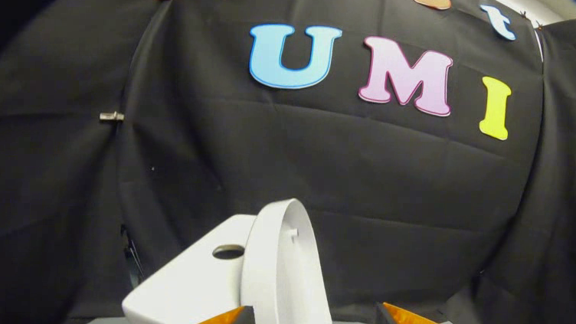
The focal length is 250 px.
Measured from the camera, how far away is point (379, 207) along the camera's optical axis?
2.651ft

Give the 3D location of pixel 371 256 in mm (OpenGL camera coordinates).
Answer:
(310, -400, -832)

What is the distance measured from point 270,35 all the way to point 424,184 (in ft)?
2.70

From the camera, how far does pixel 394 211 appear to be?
0.80 metres

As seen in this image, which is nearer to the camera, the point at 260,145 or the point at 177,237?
the point at 260,145

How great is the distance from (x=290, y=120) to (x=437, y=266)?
2.870 ft

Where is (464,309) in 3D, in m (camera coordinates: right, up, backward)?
(0.842, -0.772, -0.773)

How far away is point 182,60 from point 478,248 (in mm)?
1501

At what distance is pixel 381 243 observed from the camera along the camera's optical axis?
2.693 ft

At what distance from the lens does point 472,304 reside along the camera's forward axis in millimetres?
766

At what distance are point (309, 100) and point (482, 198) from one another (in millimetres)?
780

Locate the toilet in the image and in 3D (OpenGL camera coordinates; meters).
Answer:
[189, 289], at (-0.117, -0.155, -0.232)

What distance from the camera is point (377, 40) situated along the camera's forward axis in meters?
0.78

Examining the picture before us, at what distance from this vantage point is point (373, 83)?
30.74 inches

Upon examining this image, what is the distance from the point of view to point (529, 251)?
615 millimetres

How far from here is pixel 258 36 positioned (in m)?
0.82

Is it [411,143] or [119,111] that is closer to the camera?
[411,143]
